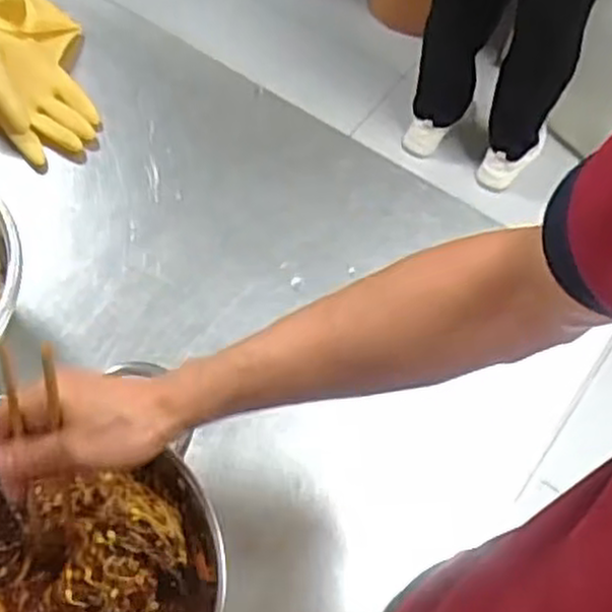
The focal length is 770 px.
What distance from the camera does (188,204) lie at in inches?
33.05

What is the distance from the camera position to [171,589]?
57.0cm

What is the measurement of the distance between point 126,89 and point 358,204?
0.308 meters

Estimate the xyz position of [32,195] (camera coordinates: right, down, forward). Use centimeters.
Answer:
(-29.8, -12.0, 83.4)

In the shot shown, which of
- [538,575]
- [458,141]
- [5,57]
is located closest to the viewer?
[538,575]

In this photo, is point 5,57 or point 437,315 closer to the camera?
point 437,315

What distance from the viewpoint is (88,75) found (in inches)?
36.19

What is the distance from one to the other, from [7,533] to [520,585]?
38.6 centimetres

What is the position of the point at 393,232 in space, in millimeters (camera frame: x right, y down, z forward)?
(91, -75, 863)

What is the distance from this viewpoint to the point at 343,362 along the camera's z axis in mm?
471

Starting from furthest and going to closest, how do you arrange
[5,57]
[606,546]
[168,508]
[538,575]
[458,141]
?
1. [458,141]
2. [5,57]
3. [168,508]
4. [538,575]
5. [606,546]

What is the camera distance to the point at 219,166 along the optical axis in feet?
2.909

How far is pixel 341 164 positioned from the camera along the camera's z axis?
90.3 centimetres

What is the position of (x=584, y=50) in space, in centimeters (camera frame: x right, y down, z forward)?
(62.6, -57.4, 195.6)

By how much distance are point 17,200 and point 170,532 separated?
44.5 cm

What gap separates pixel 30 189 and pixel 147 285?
0.611ft

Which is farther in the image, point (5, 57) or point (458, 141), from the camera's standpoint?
point (458, 141)

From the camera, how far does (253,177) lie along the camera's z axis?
0.883 m

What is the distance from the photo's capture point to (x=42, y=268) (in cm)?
77.3

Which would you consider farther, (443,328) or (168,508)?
(168,508)

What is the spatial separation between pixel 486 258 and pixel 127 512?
30.7 centimetres

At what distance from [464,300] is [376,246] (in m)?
0.397

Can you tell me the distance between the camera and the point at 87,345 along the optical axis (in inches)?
28.85
